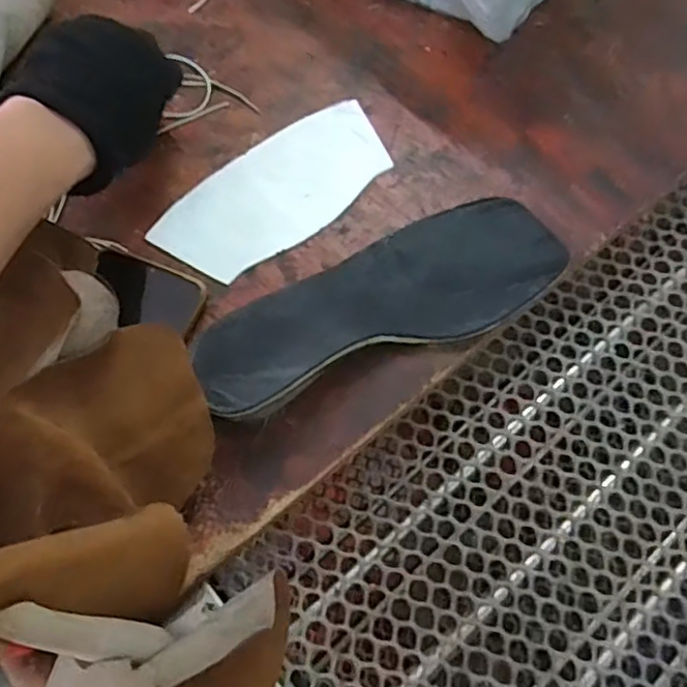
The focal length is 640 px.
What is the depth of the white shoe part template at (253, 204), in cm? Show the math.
Endpoints: (168, 255), (371, 124)
Actual span: about 16.6 cm
Span in pixels = sqrt((371 - 168)^2 + (255 - 124)^2) = 242 px
Distance from the camera = focal length * actual span / span in pixels = 640 * 16.6 / 242 = 43.9 cm
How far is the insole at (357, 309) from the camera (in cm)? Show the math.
Endpoints: (195, 375), (560, 241)
Actual span: about 23.3 cm
Span in pixels = sqrt((560 - 195)^2 + (375 - 241)^2) = 389 px
Distance from the camera = focal length * actual span / span in pixels = 640 * 23.3 / 389 = 38.3 cm
